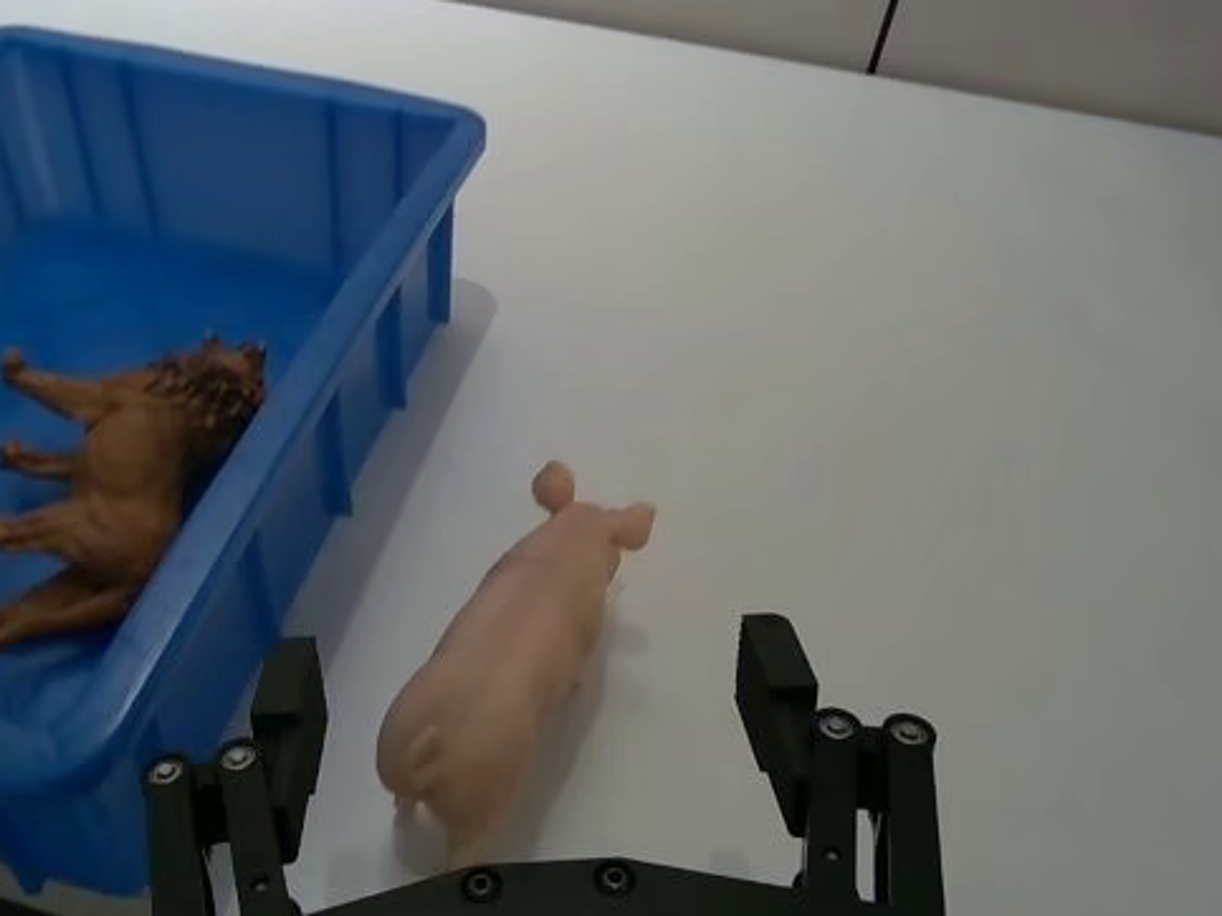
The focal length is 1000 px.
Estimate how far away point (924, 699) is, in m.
0.254
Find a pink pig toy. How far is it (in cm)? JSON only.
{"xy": [509, 641], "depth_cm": 20.3}
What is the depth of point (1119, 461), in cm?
32.6
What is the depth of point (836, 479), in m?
0.311
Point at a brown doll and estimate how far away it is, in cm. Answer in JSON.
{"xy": [99, 492], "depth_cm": 25.0}
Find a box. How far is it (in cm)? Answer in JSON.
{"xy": [218, 77], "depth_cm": 32.8}
